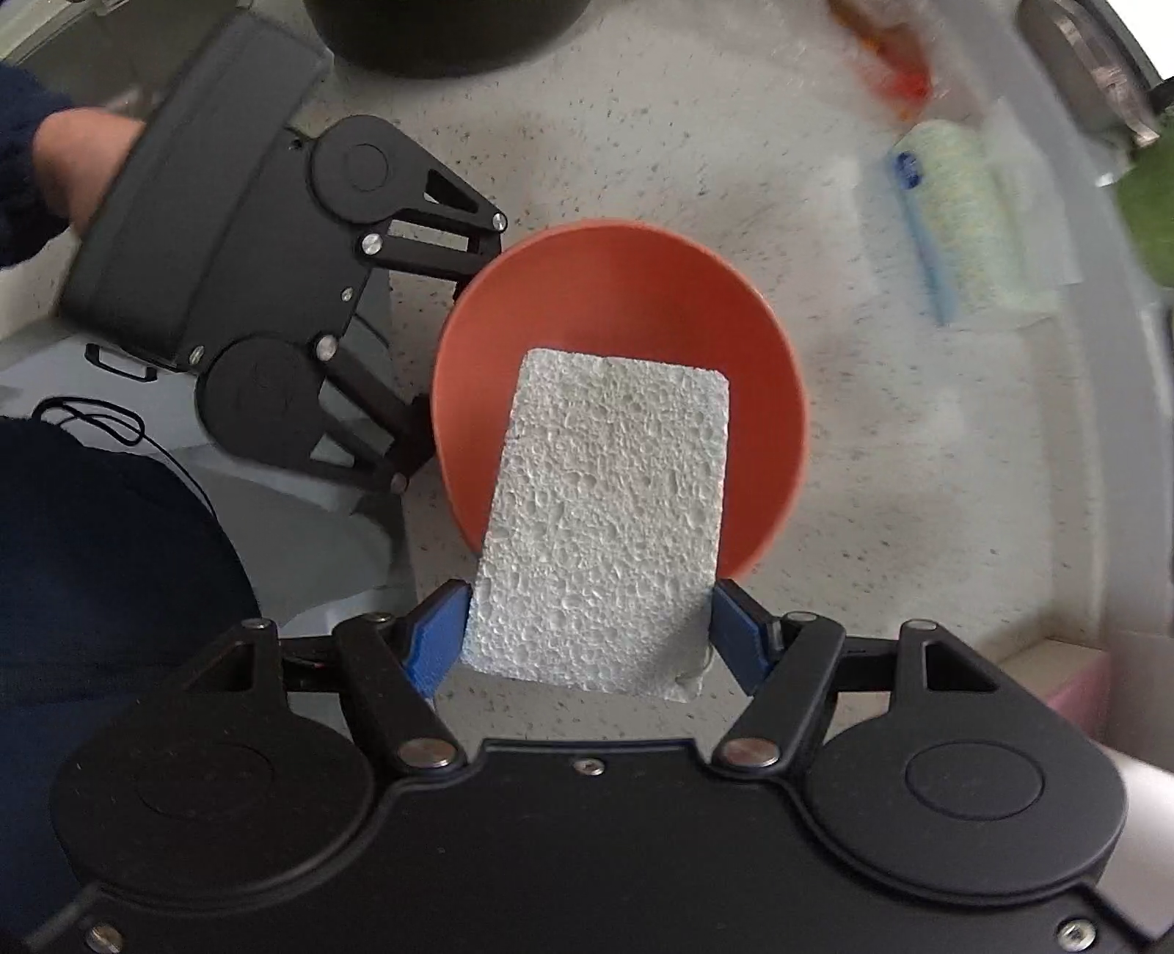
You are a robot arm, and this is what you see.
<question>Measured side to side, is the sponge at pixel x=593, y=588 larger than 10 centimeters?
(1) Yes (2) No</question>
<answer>2</answer>
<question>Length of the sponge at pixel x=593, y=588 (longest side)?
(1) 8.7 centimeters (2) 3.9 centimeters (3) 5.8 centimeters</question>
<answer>1</answer>
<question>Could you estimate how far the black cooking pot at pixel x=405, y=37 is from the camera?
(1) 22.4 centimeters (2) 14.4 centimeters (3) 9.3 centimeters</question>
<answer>1</answer>
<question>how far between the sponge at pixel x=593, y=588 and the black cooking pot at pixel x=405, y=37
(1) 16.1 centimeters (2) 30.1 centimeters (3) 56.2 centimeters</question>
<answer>2</answer>
